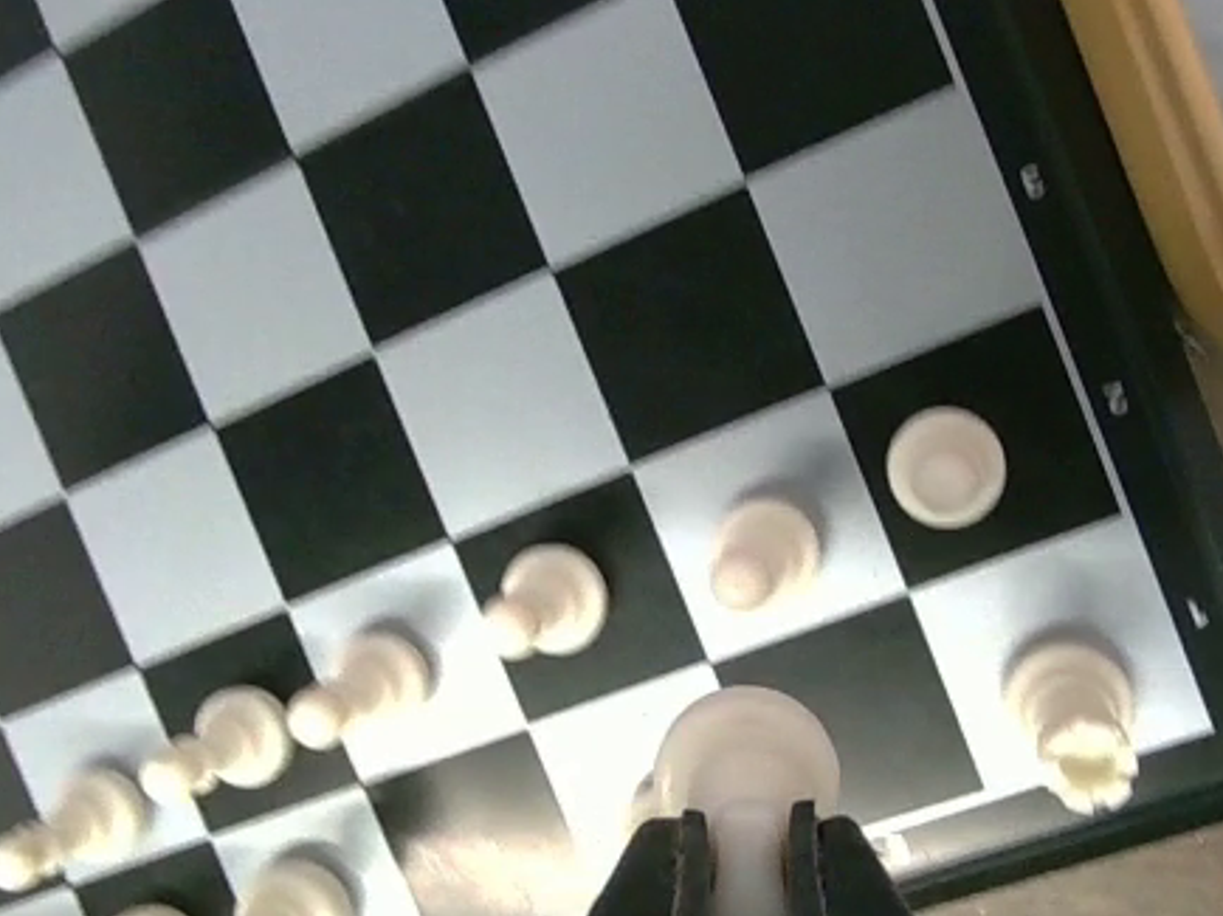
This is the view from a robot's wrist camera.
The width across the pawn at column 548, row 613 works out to 1.8 cm.
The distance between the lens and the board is 16.8 cm.
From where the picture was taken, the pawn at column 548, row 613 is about 15.8 cm away.
